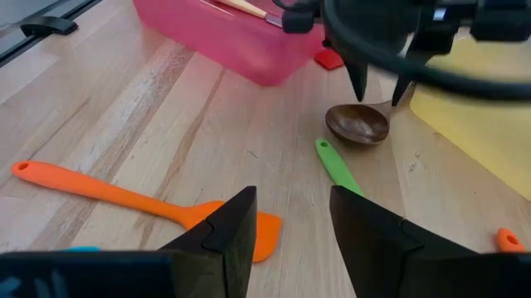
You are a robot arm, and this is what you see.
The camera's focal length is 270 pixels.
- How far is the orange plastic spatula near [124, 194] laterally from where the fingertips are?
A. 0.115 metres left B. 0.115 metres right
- A. 0.115 metres left
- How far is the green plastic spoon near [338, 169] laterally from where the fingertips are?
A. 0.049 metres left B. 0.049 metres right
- B. 0.049 metres right
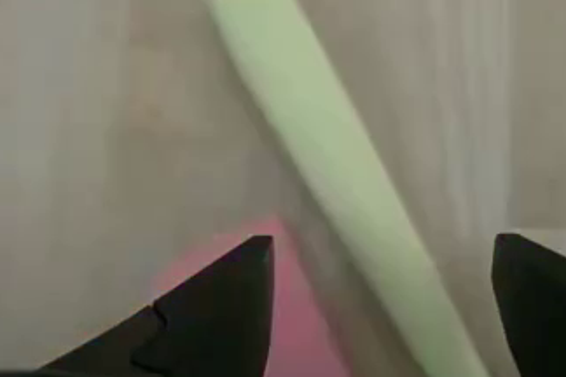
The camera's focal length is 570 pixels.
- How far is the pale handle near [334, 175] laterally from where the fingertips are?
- 0.009 metres left.
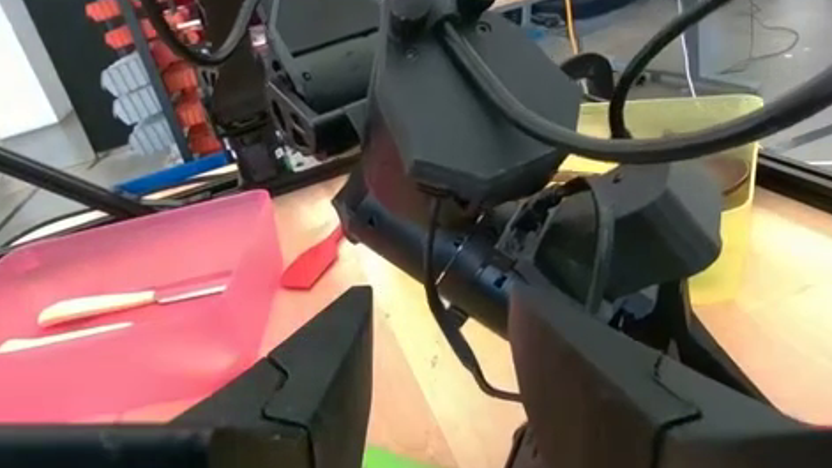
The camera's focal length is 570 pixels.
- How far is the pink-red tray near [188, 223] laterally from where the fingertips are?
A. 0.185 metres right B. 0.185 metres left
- B. 0.185 metres left
